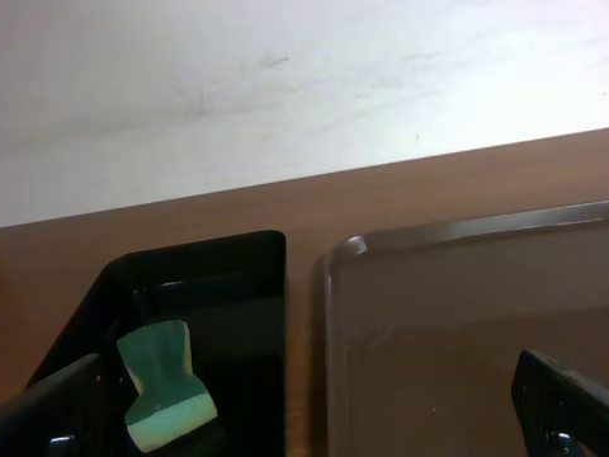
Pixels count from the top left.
Is the spot at pixel 152,372 at a shallower depth than the spot at pixel 20,296?
Yes

Which has the lower depth value, the spot at pixel 289,84 or the spot at pixel 90,188?
The spot at pixel 289,84

Taking the spot at pixel 130,105 as the reference, how far behind it is the spot at pixel 34,220 in depth (meters)?
0.098 m

From this vantage point, how far off is the spot at pixel 459,169 (meters)?
0.564 m

